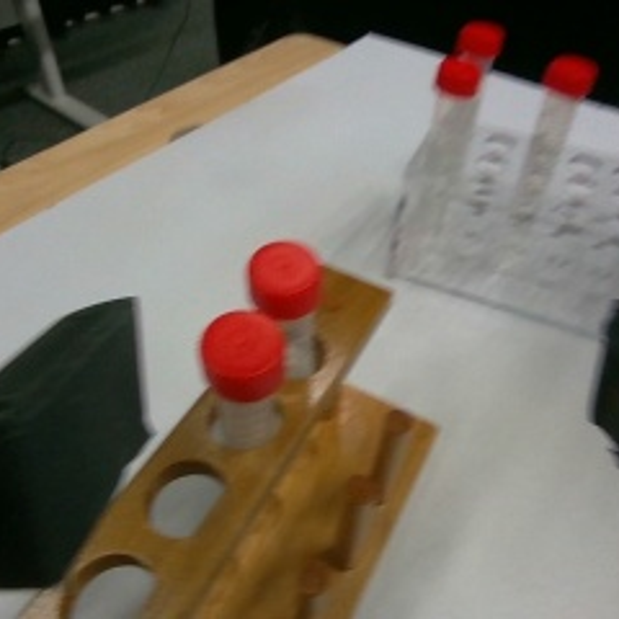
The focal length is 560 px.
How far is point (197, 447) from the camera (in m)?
0.164
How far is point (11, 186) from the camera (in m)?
0.428
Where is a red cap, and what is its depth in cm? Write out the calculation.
Pixel: (243, 344)
Edges: (243, 313), (243, 401)
Span in pixels = 401 - 313 = 88 px
Real span ≈ 2.1 cm
Depth = focal length · real span / span in pixels = 560 · 2.1 / 88 = 13.4 cm
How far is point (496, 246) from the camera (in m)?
0.301
